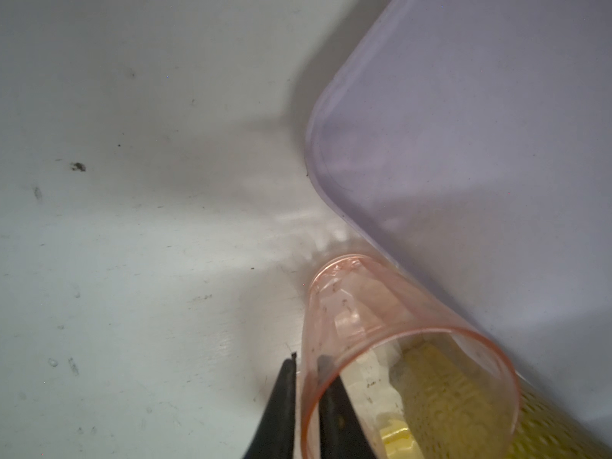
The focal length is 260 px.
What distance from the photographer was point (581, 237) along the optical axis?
0.155m

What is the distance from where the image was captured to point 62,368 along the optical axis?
15.0cm

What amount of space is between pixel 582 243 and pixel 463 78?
0.404 ft

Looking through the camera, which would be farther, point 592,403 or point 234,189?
point 592,403

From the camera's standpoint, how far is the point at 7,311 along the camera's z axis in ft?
0.453

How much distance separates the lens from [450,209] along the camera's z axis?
0.466ft

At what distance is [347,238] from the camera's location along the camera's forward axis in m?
0.145

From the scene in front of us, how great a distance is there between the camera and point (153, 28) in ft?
0.363

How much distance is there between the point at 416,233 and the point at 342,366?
0.280ft

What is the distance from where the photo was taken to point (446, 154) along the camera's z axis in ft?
0.438

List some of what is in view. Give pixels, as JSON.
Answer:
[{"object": "back pink glass", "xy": [378, 318]}]

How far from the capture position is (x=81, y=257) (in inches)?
5.28

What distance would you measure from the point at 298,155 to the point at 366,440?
10.8 cm

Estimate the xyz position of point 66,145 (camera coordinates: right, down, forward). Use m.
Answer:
(-0.112, -0.037, 0.120)

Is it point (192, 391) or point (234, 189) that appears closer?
point (234, 189)

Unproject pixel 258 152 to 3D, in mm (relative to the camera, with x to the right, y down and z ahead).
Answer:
(-24, -36, 128)

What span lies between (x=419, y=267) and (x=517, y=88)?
0.099 meters
